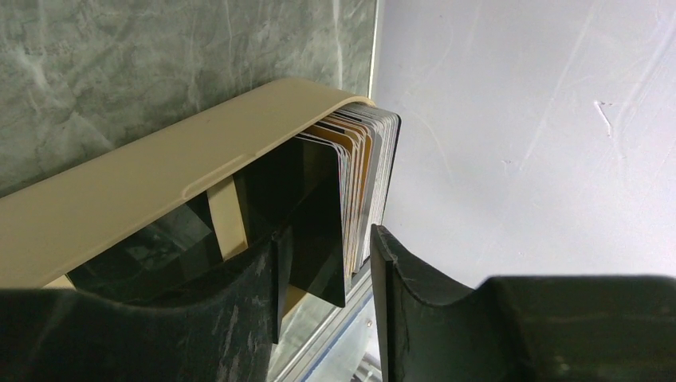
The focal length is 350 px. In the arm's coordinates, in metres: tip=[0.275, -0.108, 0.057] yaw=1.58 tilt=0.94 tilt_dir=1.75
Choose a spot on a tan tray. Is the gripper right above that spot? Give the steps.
Tan tray: pixel (68, 216)
Where the gripper would land: (330, 232)
Gap right in the picture: about -0.070 m
Gap up in the picture: about 0.053 m
Picture right, in the arm's axes = (cos(yaw), sin(yaw)) = (cos(1.58), sin(1.58)) = (-0.009, 1.000)
Picture up, in the arm's axes = (-sin(yaw), cos(yaw)) = (-1.000, -0.009)
Move = gap right * picture right + gap up * picture up = -0.070 * (-0.009, 1.000) + 0.053 * (-1.000, -0.009) = (-0.052, -0.070) m
Goal = tip + move = (0.275, -0.108) + (-0.052, -0.070) = (0.223, -0.178) m
Length of the move = sqrt((-0.052)^2 + (-0.070)^2) = 0.087 m
Lined up (within 0.02 m)? 0.087 >= 0.02, so no
